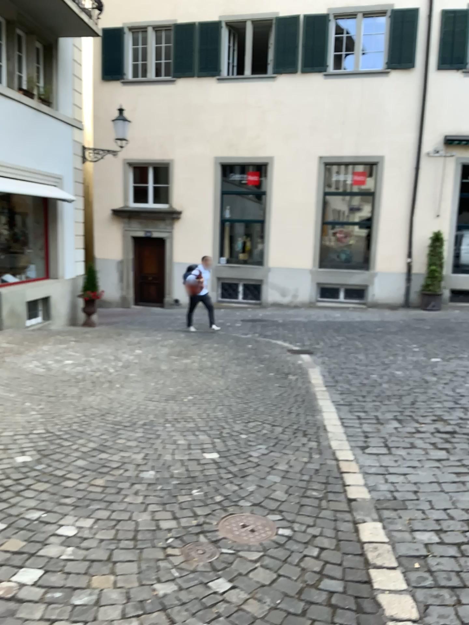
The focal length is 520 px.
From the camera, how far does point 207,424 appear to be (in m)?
4.39

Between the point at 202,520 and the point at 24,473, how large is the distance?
48.6 inches

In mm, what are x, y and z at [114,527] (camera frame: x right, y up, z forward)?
(-608, -1091, 2639)

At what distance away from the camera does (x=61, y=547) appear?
8.02 ft

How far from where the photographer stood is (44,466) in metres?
3.37

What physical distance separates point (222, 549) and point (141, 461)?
1192 mm

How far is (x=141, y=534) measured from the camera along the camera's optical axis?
2.58 meters

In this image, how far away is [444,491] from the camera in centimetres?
316

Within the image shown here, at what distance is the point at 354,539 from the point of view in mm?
2617

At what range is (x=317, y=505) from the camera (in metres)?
2.98

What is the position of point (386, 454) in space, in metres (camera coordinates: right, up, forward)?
(1.09, -1.04, 3.79)

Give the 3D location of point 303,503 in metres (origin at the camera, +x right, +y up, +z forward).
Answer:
(0.39, -1.10, 3.01)

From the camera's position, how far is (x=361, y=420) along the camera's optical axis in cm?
461

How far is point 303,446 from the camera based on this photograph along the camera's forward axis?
3.94 metres

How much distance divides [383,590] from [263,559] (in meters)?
0.54
